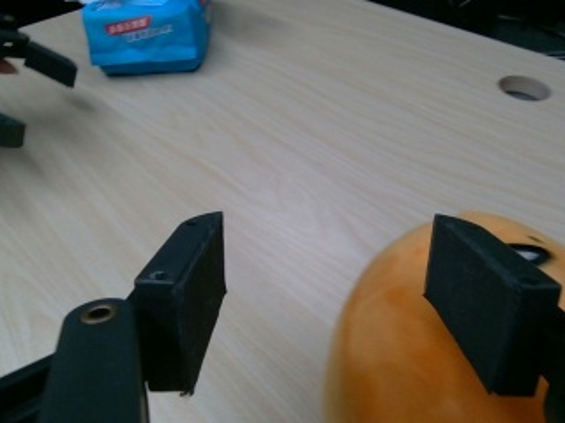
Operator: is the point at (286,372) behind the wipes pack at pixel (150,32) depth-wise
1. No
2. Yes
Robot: 1
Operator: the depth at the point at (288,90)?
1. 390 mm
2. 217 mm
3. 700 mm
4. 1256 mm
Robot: 1
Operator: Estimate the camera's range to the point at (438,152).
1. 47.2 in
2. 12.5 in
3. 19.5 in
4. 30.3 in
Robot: 2
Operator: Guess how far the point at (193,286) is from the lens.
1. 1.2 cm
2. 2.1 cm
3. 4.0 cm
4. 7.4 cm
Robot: 4
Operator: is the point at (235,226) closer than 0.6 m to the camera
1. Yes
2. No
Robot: 1
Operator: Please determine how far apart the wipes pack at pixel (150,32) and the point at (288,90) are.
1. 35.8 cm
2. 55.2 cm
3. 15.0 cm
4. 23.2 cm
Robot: 3
